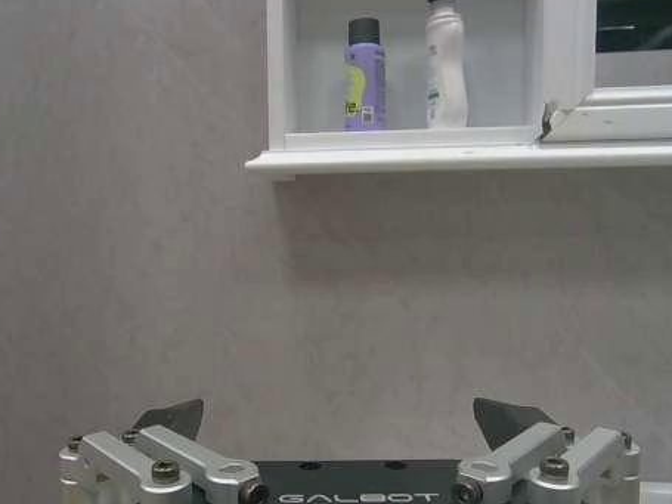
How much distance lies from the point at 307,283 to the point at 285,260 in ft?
0.128

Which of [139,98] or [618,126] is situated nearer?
[618,126]

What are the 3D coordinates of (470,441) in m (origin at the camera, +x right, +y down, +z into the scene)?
(0.165, 0.233, 0.712)

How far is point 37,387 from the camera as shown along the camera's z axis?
2.550ft

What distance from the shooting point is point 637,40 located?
595 millimetres

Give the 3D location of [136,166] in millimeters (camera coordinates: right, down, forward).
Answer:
(-257, -110, 744)

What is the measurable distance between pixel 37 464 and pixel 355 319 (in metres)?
0.496

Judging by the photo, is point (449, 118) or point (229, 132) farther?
point (229, 132)

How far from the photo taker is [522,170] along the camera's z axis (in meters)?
0.690

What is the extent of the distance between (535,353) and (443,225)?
0.617 feet

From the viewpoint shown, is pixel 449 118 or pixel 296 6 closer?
pixel 449 118

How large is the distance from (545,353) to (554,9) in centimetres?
37.6

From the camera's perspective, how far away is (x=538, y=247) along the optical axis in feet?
2.270

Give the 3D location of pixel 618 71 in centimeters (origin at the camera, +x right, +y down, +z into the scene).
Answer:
(27.9, -17.8, 59.4)

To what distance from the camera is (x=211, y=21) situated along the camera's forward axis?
28.51 inches

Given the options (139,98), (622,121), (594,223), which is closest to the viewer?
(622,121)

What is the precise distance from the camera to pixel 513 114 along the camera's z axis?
27.18 inches

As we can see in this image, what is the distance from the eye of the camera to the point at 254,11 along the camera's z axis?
717 millimetres

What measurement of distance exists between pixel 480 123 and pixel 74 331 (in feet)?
1.926

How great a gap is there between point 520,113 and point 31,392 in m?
0.733

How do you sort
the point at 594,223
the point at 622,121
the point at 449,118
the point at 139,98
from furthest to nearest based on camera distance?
1. the point at 139,98
2. the point at 594,223
3. the point at 449,118
4. the point at 622,121

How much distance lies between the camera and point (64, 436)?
2.538ft

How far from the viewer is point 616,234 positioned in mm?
682
